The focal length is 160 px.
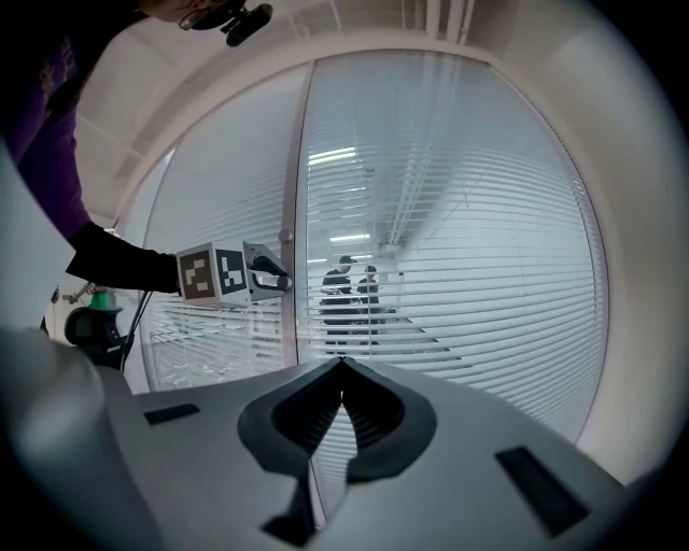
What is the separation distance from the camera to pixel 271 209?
0.389 metres

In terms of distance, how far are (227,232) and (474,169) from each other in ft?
2.294

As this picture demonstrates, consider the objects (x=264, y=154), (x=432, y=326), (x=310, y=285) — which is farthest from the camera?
(x=264, y=154)

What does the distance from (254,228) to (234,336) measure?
0.969 ft

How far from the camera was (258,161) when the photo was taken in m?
0.427

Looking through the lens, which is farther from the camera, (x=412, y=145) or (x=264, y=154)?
(x=264, y=154)

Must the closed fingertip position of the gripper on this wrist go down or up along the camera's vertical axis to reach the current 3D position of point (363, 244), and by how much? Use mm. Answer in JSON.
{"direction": "up", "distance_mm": 119}

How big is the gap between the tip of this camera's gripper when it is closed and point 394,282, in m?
0.241

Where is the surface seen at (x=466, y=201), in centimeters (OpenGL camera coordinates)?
(28.0, 17.0, -30.1)

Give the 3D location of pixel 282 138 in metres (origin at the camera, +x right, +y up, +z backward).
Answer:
(-0.203, 0.456, -0.422)

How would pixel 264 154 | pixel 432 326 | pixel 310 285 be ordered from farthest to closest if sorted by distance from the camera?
pixel 264 154
pixel 310 285
pixel 432 326

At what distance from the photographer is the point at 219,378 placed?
0.373 meters

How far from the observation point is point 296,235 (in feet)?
1.188

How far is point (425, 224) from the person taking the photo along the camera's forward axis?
316 millimetres

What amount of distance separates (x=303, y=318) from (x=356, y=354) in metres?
0.138

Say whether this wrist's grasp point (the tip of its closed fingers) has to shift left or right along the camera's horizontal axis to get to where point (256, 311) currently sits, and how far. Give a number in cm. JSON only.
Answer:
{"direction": "left", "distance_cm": 20.8}

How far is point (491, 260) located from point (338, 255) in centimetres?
33.6

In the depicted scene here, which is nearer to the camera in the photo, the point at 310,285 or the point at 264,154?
the point at 310,285

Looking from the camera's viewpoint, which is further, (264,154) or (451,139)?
(264,154)

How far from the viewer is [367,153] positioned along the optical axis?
14.13 inches

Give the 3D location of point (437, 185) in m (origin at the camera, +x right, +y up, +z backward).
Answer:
(0.217, 0.210, -0.318)

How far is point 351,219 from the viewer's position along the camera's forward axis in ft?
1.145

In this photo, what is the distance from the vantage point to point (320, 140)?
392 millimetres

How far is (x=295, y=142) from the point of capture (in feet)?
1.299

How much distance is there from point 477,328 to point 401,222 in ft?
0.909

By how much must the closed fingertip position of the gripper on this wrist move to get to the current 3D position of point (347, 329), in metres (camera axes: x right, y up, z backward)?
(0.013, -0.058, -0.220)

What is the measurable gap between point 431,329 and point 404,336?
5.6cm
